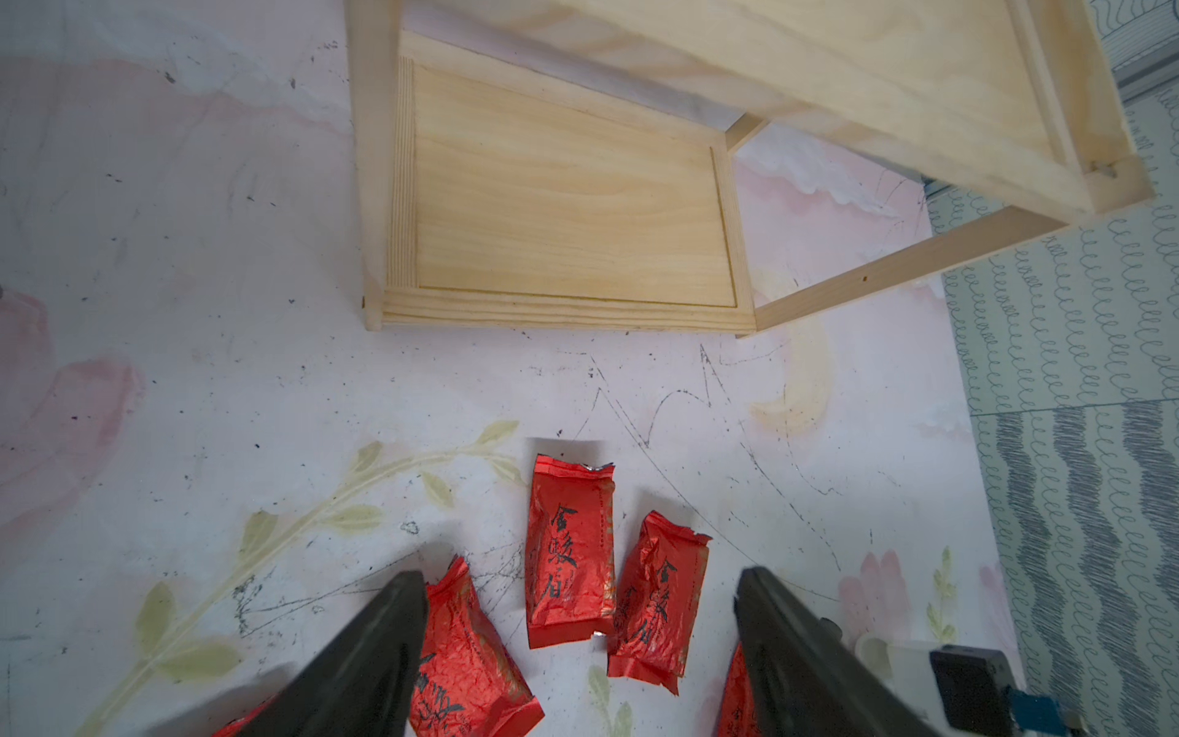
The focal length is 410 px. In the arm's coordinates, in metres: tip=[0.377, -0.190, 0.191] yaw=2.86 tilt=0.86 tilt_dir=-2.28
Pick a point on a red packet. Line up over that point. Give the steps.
Red packet: pixel (571, 510)
Where the gripper would land: (456, 532)
Gap right in the picture: about 0.063 m
Gap up in the picture: about 0.011 m
Picture right, in the arm's axes = (cos(yaw), sin(yaw)) = (cos(2.86), sin(2.86)) = (-0.961, 0.278)
Picture up, in the arm's axes = (-sin(yaw), cos(yaw)) = (-0.278, -0.961)
Move = gap right * picture right + gap up * picture up = 0.063 * (-0.961, 0.278) + 0.011 * (-0.278, -0.961) = (-0.064, 0.007) m
New position = tip + move = (0.377, -0.190) + (-0.064, 0.007) = (0.313, -0.183) m
Distance to move = sqrt((-0.064)^2 + 0.007^2) = 0.064 m
Lined up already (within 0.02 m)? 0.064 >= 0.02, so no
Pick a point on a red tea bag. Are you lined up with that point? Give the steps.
Red tea bag: pixel (473, 697)
Where the gripper would land: (456, 532)
Gap right in the picture: about 0.010 m
Gap up in the picture: about -0.071 m
Picture right, in the arm's axes = (cos(yaw), sin(yaw)) = (cos(2.86), sin(2.86)) = (-0.961, 0.278)
Picture up, in the arm's axes = (-sin(yaw), cos(yaw)) = (-0.278, -0.961)
Move = gap right * picture right + gap up * picture up = 0.010 * (-0.961, 0.278) + (-0.071) * (-0.278, -0.961) = (0.010, 0.071) m
New position = tip + move = (0.377, -0.190) + (0.010, 0.071) = (0.387, -0.119) m
Distance to move = sqrt(0.010^2 + 0.071^2) = 0.072 m
Lined up (within 0.02 m)? 0.072 >= 0.02, so no
